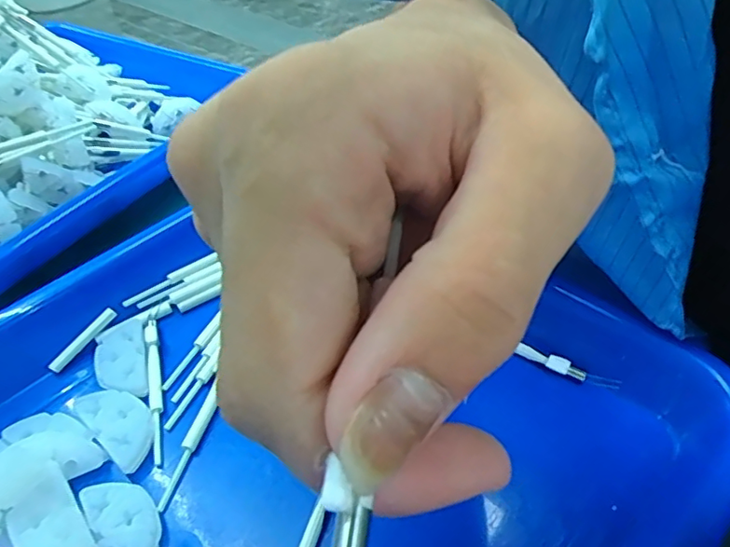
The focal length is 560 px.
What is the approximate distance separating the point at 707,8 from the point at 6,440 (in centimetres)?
26.2

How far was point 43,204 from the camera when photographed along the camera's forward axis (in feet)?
0.966

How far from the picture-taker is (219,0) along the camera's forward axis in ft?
8.498

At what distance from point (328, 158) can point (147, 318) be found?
199 millimetres

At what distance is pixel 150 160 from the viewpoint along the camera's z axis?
0.312 m

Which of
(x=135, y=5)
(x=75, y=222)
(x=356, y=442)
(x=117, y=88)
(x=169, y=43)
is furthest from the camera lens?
(x=135, y=5)

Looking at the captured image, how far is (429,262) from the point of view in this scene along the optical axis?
86 millimetres

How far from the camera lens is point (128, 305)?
258 mm

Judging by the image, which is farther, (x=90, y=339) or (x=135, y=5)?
(x=135, y=5)

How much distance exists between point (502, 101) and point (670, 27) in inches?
2.89

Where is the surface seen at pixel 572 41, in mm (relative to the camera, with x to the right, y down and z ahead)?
(66, -74, 179)

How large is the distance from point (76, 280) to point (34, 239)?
0.155 feet

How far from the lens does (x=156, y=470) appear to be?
0.205 metres

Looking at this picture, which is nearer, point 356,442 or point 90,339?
point 356,442

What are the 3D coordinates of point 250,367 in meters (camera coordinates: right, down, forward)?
(-0.017, 0.014, 0.085)

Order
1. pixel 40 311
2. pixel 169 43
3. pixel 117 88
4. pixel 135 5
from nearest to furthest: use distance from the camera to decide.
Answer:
pixel 40 311, pixel 117 88, pixel 169 43, pixel 135 5

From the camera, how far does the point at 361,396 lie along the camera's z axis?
7.9cm

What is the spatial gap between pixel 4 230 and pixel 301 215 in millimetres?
250

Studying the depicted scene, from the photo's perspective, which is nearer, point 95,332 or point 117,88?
point 95,332

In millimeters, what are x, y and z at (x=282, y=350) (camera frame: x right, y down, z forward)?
(-12, 11, 83)

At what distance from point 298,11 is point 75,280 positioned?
2374 millimetres

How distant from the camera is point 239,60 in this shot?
1.980 meters

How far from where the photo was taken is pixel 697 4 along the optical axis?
13.6 cm
